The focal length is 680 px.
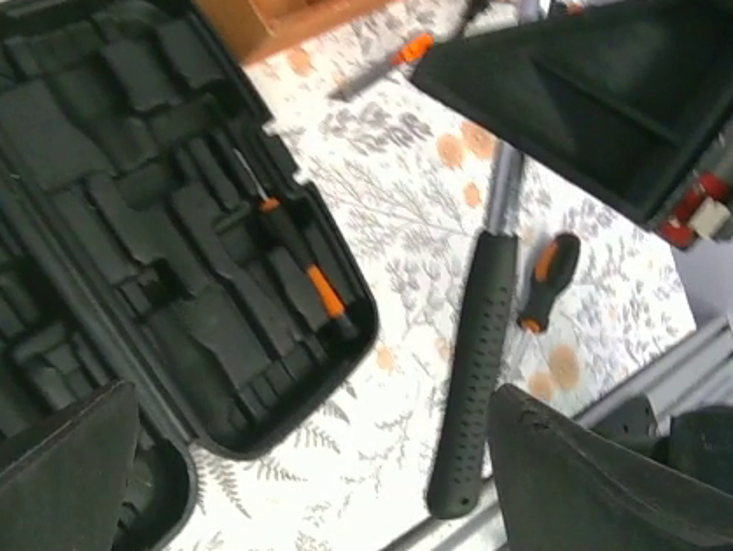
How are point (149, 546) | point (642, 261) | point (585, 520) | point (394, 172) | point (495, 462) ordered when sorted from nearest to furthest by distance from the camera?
point (585, 520) < point (495, 462) < point (149, 546) < point (394, 172) < point (642, 261)

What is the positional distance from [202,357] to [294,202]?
0.106 meters

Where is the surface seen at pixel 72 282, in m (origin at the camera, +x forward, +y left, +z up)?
(0.305, 0.135, -0.003)

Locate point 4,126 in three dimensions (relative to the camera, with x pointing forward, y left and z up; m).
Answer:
(0.316, 0.173, 0.071)

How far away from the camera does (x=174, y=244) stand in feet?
1.148

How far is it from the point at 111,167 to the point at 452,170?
27.7 centimetres

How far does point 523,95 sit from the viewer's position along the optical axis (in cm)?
20.4

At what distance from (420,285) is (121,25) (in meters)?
0.255

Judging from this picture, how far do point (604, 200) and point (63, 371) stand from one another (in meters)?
0.240

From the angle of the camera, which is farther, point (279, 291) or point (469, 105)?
point (279, 291)

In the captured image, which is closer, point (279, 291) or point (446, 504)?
point (446, 504)

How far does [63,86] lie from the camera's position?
34.5 centimetres

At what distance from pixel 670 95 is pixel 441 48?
66mm

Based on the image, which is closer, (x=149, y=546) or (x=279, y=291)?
(x=149, y=546)

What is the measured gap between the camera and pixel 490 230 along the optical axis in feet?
0.734

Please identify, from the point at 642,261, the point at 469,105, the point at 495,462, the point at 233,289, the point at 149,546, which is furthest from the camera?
the point at 642,261

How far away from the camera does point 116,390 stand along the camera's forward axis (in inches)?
5.30

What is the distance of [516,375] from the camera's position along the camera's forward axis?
1.751 ft

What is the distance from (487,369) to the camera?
230 millimetres

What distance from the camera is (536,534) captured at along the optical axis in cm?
11.5

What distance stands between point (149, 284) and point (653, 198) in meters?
0.253

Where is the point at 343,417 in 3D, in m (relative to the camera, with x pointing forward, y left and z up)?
(0.423, 0.015, -0.089)

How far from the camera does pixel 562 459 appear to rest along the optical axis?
10.4 centimetres
